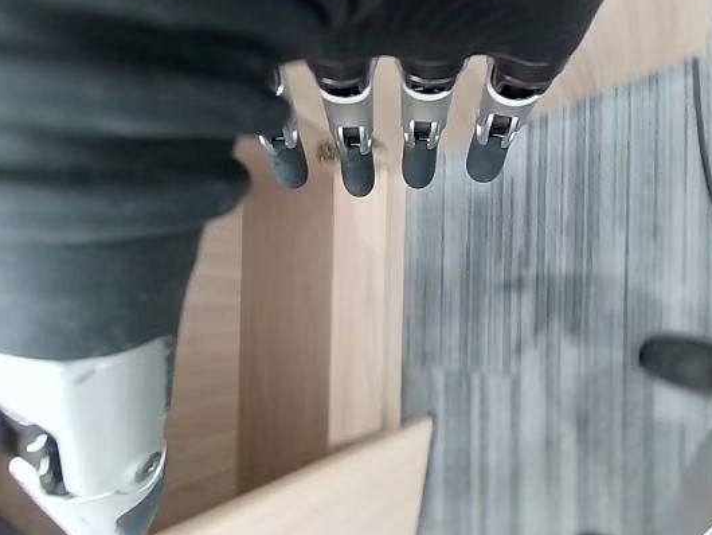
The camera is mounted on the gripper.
farthest of the spot at pixel 599,159 and the spot at pixel 3,219 = the spot at pixel 599,159
farther one between the spot at pixel 178,300 and the spot at pixel 457,410 = the spot at pixel 457,410
more distant of the spot at pixel 368,325 / the spot at pixel 92,421 = the spot at pixel 368,325
spatial distance the spot at pixel 599,159 to the spot at pixel 3,219 = 69.7cm
estimated 3D distance, the spot at pixel 368,325 to the spot at pixel 178,300 = 65.0cm
the spot at pixel 515,496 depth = 64.4cm
